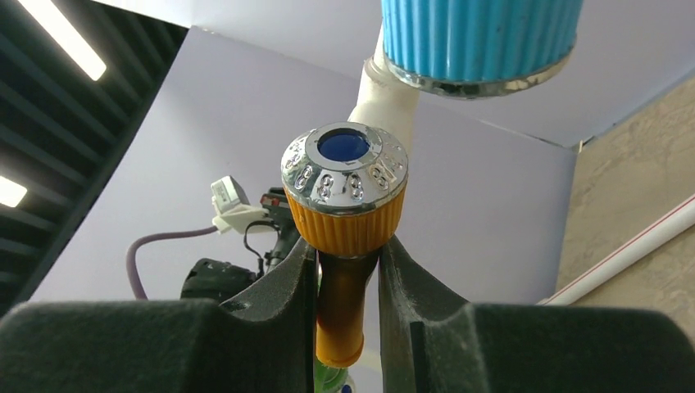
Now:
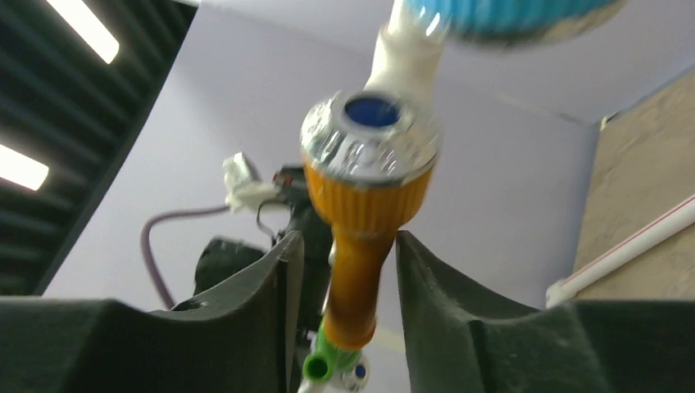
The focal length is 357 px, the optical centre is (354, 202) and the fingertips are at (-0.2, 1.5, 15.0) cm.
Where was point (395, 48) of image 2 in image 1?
[378, 81]
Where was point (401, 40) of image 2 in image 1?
[383, 74]
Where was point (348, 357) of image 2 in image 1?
[335, 376]
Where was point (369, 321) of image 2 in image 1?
[355, 340]
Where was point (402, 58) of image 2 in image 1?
[385, 90]
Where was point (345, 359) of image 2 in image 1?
[332, 379]
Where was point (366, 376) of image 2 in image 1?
out of view
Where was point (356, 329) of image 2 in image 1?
[342, 347]
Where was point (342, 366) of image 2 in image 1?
[328, 386]
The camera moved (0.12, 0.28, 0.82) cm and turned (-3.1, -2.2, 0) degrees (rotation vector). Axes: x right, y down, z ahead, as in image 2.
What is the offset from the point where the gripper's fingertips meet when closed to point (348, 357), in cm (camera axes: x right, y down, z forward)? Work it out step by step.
Same point in image 1: (335, 376)
Lens distortion: small
With the camera's turn undone = (335, 376) rotated by (3.1, 2.2, 0) degrees = (349, 352)
Disparity in y = 352 - 357 = -5 px, too small to triangulate
Depth ~ 27.1 cm
Right of the camera = (x - centre x) * depth / focal length = (348 - 354) * 27.1 / 357 = -0.5 cm
Down from the camera = (y - centre y) * depth / focal length = (357 - 202) * 27.1 / 357 = 11.8 cm
Offset = (right, down, depth) - fingertips = (-0.5, 11.8, 27.1) - (-0.2, 1.5, 15.0) = (-0.3, 10.3, 12.1) cm
Between the fingers? no
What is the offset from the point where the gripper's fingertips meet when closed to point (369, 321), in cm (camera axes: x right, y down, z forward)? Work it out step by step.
Same point in image 1: (355, 340)
Lens distortion: small
With the camera's turn undone = (355, 340) rotated by (3.1, 2.2, 0) degrees = (369, 318)
Disparity in y = 318 - 321 = -3 px, too small to triangulate
Depth ~ 13.1 cm
Right of the camera = (x - centre x) * depth / focal length = (369 - 354) * 13.1 / 357 = 0.6 cm
Down from the camera = (y - centre y) * depth / focal length = (321 - 202) * 13.1 / 357 = 4.4 cm
Offset = (right, down, depth) - fingertips = (0.6, 4.4, 13.1) - (-0.2, 1.5, 15.0) = (0.8, 2.9, -1.9) cm
Between the fingers? maybe
